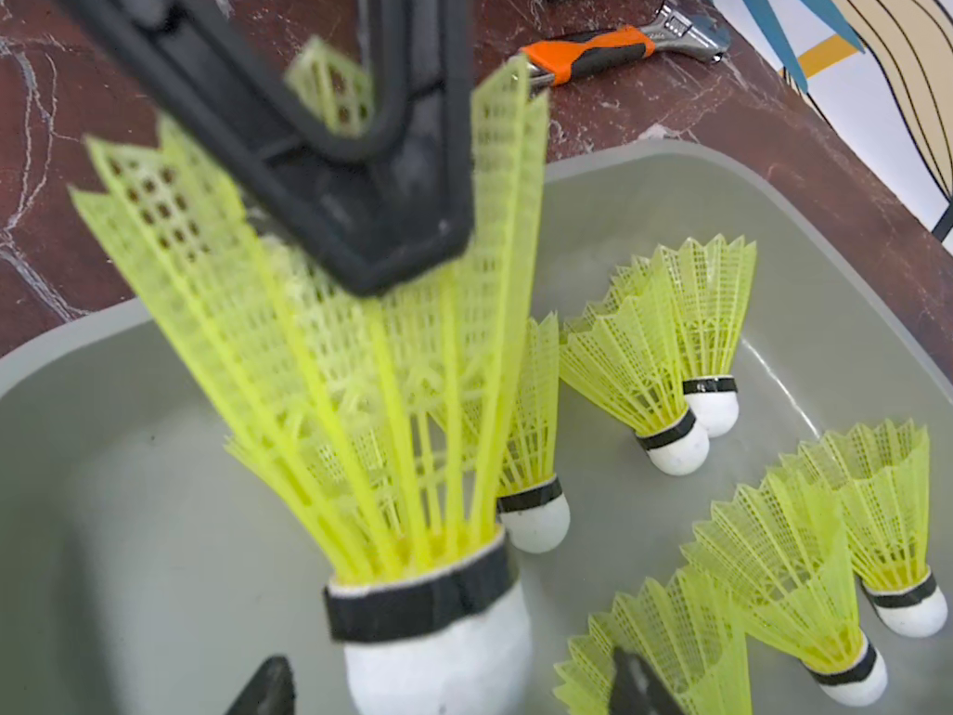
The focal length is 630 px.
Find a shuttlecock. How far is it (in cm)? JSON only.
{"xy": [772, 543], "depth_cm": 26.3}
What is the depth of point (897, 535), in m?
0.250
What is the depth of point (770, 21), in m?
0.498
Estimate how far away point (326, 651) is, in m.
0.208
